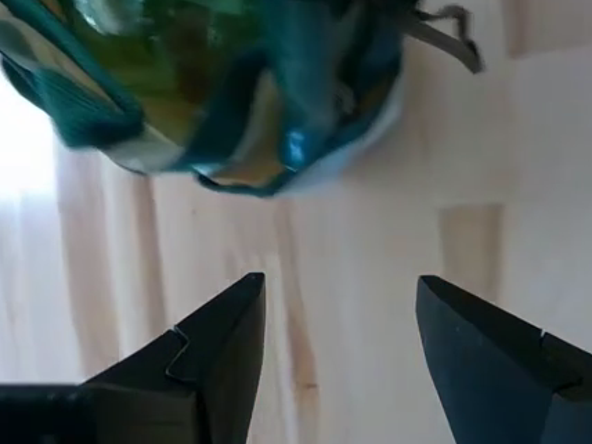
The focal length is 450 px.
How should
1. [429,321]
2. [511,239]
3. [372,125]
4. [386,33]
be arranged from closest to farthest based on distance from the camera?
[429,321], [386,33], [372,125], [511,239]

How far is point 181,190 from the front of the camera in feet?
0.982

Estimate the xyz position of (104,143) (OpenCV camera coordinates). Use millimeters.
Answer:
(-61, -25, 142)

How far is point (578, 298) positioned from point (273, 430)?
0.194m

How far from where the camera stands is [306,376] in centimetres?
27.6

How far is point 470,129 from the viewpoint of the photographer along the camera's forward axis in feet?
0.767

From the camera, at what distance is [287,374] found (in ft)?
0.920

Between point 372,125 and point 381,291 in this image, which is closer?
point 372,125

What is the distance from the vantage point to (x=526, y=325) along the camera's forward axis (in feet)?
0.251

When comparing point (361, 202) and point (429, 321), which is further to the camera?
point (361, 202)

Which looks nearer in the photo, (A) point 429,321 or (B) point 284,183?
(A) point 429,321

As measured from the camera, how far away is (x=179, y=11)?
5.86 inches

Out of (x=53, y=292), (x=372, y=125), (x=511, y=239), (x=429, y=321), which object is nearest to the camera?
(x=429, y=321)

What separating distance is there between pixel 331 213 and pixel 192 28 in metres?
0.140

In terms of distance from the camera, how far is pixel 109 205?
1.058 ft

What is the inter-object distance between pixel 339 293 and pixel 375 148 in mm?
87

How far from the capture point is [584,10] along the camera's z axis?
0.213 metres

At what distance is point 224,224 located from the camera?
0.950ft

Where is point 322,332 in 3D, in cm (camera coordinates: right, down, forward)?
(1.6, 6.7, 27.0)

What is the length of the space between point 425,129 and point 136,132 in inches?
6.19

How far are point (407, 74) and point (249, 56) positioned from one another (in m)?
0.145

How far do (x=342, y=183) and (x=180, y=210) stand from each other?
4.44 inches

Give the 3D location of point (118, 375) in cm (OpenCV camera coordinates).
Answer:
(-2.5, 2.1, 6.2)
